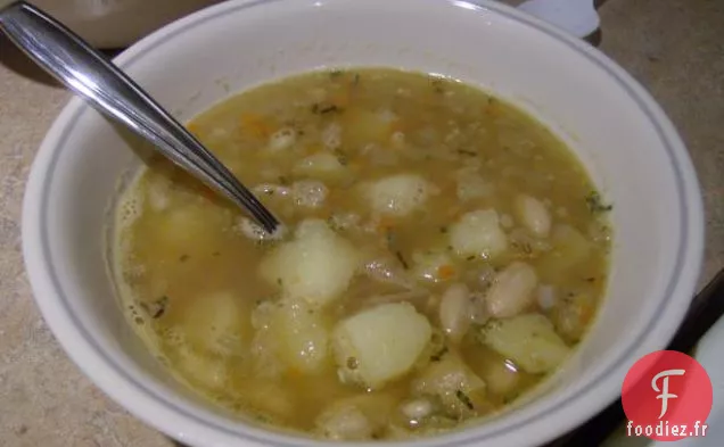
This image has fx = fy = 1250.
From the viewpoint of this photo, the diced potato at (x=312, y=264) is 0.311m away.
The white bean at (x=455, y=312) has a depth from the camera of 0.303m.
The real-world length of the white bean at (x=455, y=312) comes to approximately 0.014m.
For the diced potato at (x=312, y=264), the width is 0.025m.
